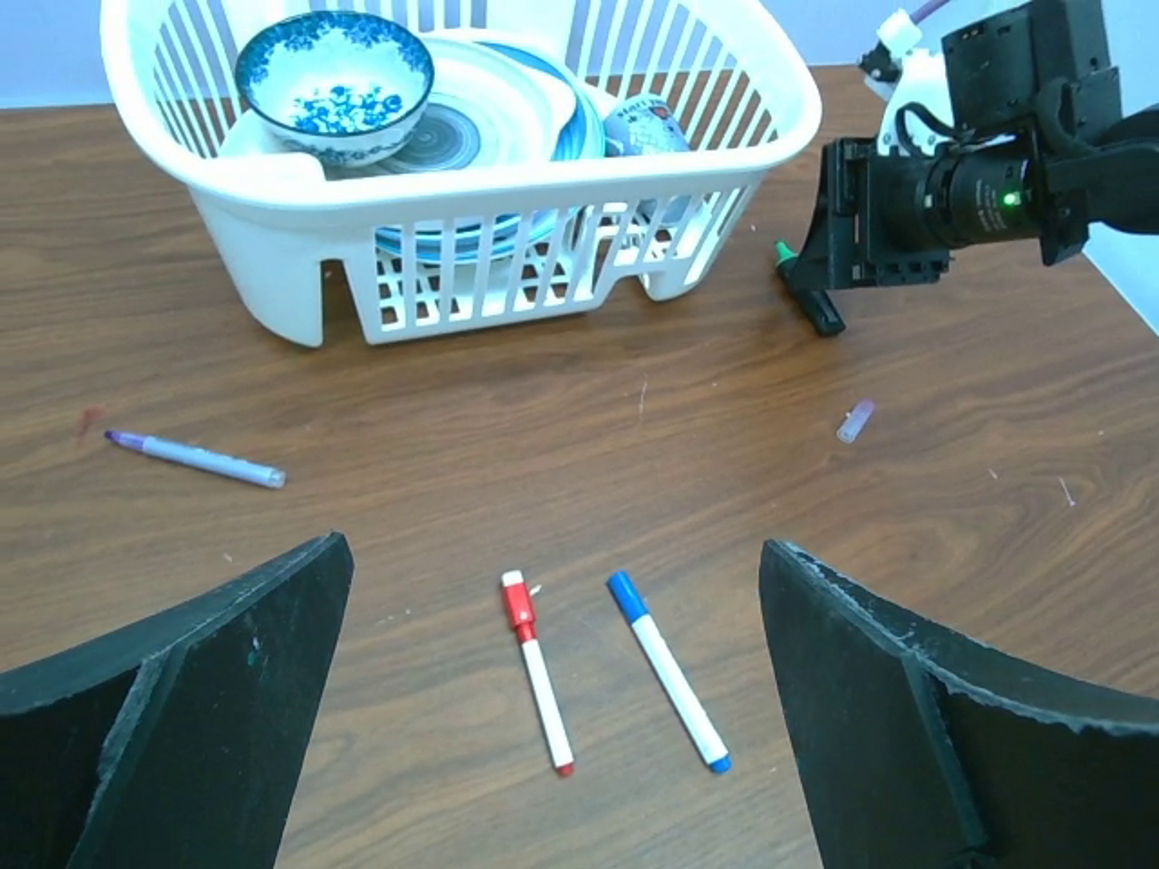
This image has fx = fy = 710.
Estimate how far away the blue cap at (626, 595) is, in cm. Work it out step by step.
Actual span ~ 2.7 cm
Edge pixels: (615, 575), (638, 616)
Span in pixels = sqrt((638 - 615)**2 + (616 - 575)**2) = 47 px
Depth = focal length * actual span / span in pixels = 710 * 2.7 / 47 = 40.8 cm
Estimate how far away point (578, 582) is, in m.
0.42
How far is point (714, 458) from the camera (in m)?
0.49
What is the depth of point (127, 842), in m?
0.08
